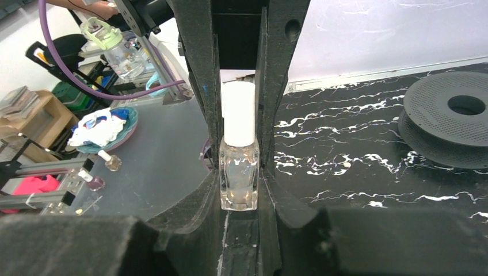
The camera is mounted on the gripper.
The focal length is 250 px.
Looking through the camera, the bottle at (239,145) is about 12.6 centimetres away.
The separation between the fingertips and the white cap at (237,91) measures 5.1 centimetres.
